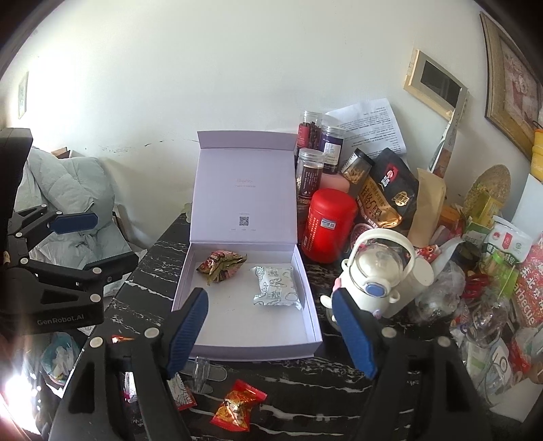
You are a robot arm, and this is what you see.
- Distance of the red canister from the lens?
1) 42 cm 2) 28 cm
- 1
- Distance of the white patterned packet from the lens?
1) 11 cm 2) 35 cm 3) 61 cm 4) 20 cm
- 2
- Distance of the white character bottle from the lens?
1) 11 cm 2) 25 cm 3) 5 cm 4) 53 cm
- 2
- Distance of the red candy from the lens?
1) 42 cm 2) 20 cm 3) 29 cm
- 2
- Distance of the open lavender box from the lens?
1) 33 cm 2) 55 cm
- 1
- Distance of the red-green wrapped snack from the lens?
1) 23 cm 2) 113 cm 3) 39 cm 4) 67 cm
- 3
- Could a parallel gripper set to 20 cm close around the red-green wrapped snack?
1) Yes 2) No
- 1
